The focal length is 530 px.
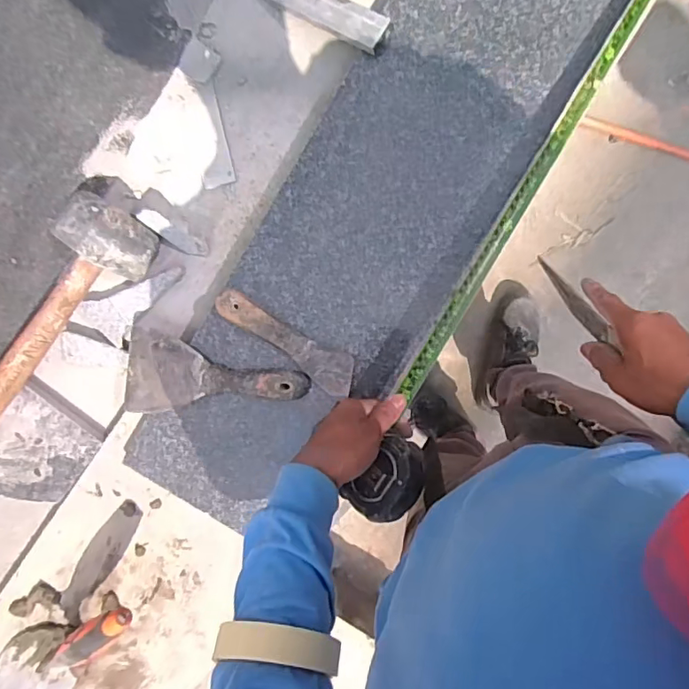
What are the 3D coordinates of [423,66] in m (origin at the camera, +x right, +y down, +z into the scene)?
(0.086, -0.293, 0.582)

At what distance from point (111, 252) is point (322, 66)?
1.042 ft

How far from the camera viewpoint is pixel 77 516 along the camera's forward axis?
61.3 cm

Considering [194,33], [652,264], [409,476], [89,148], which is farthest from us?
[652,264]

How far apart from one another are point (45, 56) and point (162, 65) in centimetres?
15.6

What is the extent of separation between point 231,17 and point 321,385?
43.1cm

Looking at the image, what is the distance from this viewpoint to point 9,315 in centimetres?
59.7

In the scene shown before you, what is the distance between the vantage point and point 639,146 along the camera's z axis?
128.9 centimetres

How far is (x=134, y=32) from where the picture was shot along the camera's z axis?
1.791 feet

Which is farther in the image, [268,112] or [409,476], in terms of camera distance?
[268,112]

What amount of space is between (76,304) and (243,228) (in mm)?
201

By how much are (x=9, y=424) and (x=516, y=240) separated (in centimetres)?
113.3

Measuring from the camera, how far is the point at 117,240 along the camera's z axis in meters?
0.568

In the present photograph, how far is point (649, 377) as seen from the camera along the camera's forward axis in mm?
414

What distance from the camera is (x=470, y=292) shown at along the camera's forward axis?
54.1 cm

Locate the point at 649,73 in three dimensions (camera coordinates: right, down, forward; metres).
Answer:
(0.751, -0.657, 1.310)

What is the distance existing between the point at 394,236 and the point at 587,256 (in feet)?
3.051

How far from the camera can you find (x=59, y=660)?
541 millimetres

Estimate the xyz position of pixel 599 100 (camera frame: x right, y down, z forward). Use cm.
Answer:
(62.4, -58.9, 130.5)

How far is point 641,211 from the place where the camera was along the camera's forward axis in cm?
129.3

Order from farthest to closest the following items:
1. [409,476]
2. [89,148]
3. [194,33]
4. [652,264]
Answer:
1. [652,264]
2. [194,33]
3. [89,148]
4. [409,476]

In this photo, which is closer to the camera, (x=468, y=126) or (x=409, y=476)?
(x=409, y=476)
